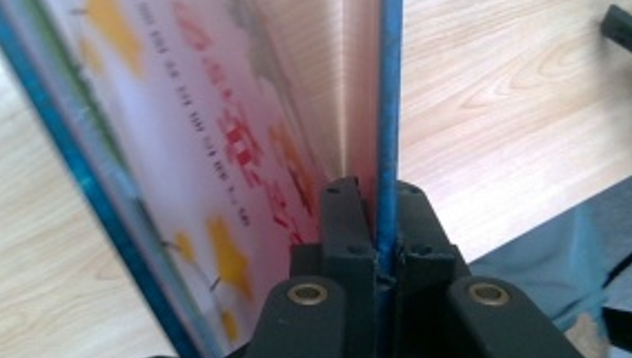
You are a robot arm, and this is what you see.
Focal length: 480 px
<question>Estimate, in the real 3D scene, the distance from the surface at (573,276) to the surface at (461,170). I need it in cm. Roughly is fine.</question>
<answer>It comes to 24 centimetres.</answer>
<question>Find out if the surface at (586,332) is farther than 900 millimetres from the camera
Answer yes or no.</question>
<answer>no</answer>
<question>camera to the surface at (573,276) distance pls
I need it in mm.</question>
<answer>Roughly 529 millimetres from the viewpoint.</answer>
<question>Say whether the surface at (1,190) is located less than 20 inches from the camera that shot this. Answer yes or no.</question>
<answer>yes</answer>
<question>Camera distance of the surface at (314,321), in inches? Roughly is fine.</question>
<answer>3 inches.</answer>
